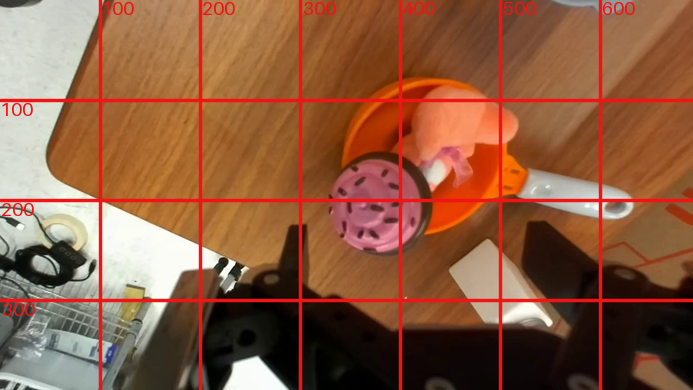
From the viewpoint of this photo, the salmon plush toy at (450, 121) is 18.1 cm away.
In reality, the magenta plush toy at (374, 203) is 4.6 cm wide.
